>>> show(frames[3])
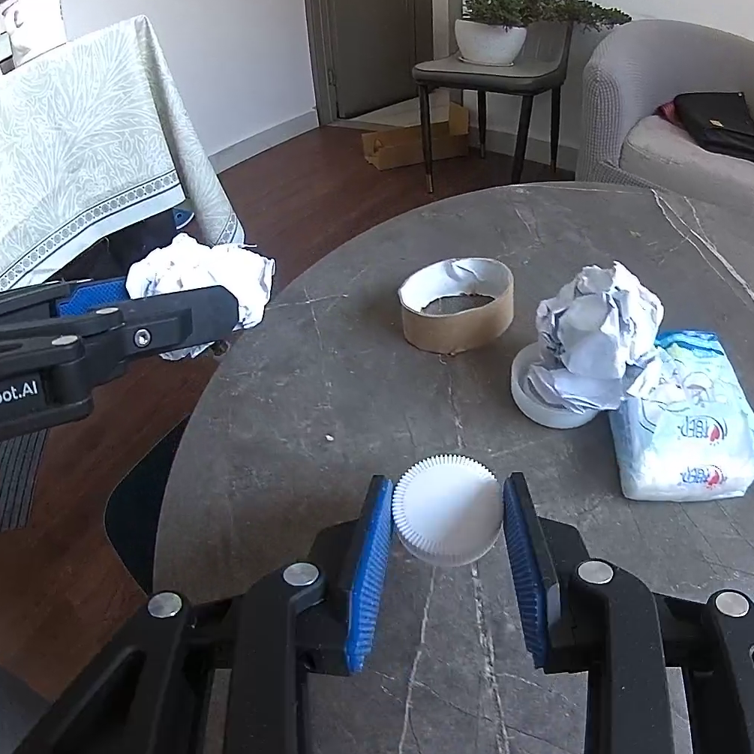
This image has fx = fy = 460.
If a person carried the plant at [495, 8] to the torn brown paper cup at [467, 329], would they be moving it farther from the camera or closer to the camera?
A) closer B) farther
A
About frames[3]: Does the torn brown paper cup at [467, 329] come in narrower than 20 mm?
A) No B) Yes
A
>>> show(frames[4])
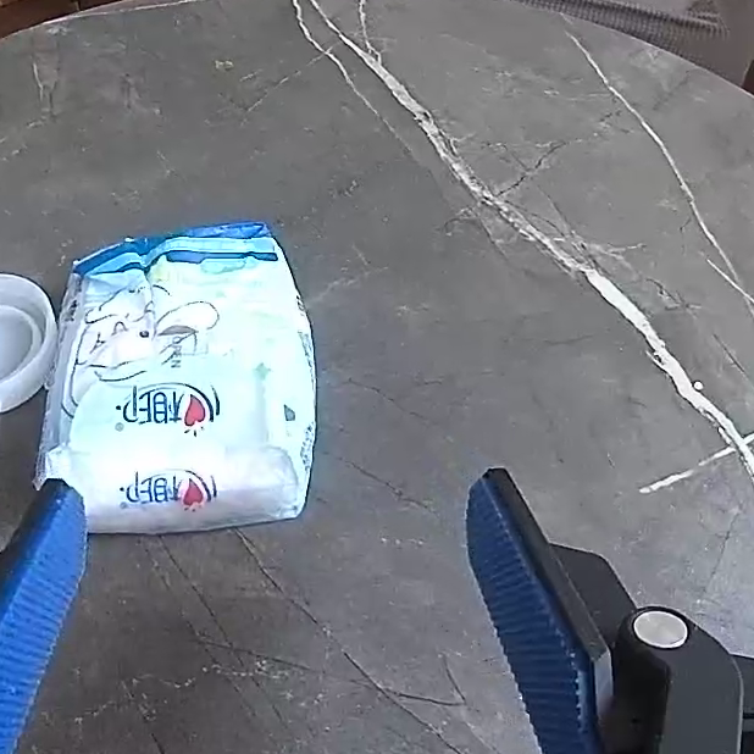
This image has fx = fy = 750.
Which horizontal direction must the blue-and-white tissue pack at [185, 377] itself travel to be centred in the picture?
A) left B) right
B
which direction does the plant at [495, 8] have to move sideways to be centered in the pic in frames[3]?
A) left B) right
A
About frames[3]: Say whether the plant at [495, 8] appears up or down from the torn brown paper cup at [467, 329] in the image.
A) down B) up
B
